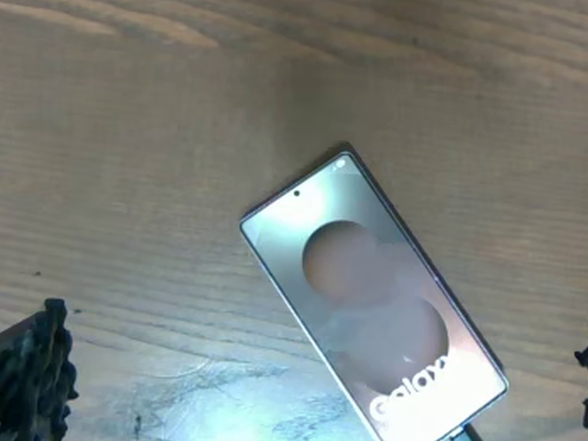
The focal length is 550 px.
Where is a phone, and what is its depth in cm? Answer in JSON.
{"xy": [370, 306], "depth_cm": 30.7}
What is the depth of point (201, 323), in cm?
31.0
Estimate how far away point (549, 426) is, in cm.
31.3
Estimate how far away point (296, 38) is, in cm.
33.8
